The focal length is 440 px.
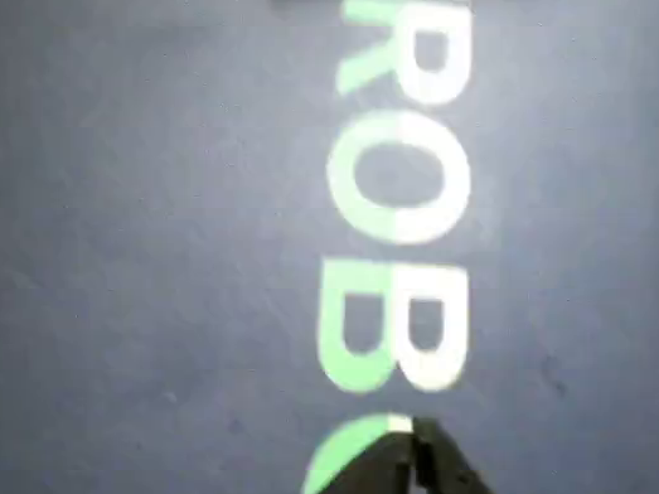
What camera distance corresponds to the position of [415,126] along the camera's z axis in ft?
0.400

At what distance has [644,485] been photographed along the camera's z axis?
11.5 cm

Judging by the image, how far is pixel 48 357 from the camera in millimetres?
101

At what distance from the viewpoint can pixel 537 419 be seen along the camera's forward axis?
11.4 centimetres

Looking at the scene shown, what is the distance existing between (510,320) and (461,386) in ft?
0.075

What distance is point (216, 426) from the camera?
10.4 centimetres

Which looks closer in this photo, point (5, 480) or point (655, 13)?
point (5, 480)

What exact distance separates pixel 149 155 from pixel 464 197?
3.28 inches

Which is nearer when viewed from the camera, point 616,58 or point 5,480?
point 5,480

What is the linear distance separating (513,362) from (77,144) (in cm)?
12.4

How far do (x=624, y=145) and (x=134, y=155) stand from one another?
141 mm

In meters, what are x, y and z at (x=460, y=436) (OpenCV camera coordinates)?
(0.034, 0.049, 0.111)

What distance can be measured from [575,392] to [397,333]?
53 millimetres

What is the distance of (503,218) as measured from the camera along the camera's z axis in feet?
0.401

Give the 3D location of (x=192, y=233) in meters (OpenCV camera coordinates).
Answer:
(-0.034, -0.003, 0.110)

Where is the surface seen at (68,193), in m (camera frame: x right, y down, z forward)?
(-0.061, -0.013, 0.107)

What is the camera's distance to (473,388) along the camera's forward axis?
0.113m

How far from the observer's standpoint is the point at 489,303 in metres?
0.118

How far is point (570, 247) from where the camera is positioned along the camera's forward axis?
0.406 ft

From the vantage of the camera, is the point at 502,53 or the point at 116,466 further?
the point at 502,53

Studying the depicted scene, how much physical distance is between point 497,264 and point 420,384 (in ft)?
0.130
